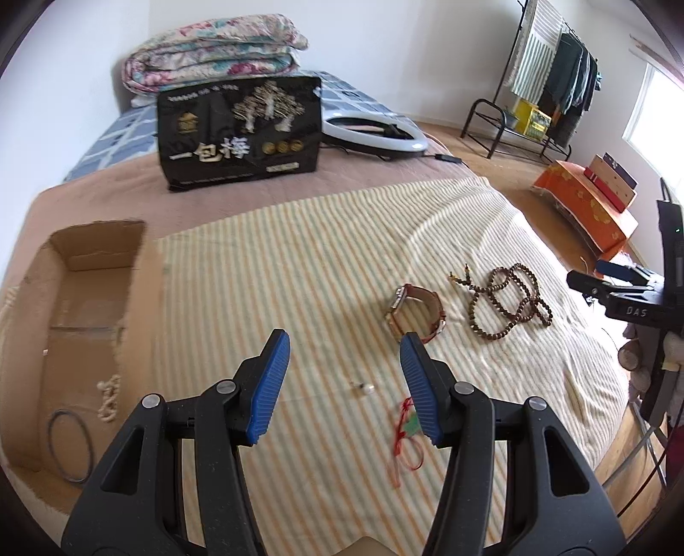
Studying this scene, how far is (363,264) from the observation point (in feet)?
0.909

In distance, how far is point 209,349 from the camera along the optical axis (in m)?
0.192

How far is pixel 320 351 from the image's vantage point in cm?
21.0

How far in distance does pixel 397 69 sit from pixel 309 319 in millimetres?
1824

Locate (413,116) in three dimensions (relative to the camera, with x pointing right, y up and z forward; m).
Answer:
(0.537, 1.160, 1.715)

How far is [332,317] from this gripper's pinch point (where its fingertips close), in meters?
0.102

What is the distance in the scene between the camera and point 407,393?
19.7 cm

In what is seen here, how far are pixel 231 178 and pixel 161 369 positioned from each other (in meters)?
0.271

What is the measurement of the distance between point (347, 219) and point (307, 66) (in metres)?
1.437

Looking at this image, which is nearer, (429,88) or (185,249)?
(185,249)

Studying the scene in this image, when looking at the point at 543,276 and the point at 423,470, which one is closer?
the point at 423,470

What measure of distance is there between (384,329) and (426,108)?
2.026 meters

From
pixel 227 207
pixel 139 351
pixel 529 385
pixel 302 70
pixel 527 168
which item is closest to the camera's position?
pixel 139 351

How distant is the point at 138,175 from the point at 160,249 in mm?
223

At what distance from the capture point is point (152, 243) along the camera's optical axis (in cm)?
19.5

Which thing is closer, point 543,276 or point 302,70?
point 543,276

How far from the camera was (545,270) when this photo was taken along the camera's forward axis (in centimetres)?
33.2

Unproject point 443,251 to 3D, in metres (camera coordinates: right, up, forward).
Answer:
(0.125, 0.023, 0.311)

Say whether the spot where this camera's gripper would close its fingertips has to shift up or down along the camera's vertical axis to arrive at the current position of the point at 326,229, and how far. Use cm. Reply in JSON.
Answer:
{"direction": "up", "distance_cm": 8.0}

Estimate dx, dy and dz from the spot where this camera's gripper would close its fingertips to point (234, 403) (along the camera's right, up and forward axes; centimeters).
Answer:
(-3.3, -0.6, -6.2)

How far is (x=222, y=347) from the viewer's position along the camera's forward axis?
0.196 metres

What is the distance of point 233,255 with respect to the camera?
0.841 ft

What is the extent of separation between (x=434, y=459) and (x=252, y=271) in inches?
9.38

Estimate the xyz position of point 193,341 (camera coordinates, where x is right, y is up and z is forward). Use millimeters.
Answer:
(-128, -61, 193)

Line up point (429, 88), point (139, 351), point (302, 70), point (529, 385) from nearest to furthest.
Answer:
point (139, 351)
point (529, 385)
point (302, 70)
point (429, 88)

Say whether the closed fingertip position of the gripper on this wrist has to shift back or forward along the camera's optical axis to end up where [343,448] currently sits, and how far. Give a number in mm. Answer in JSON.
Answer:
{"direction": "forward", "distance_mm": 31}

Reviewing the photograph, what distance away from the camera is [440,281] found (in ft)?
0.916
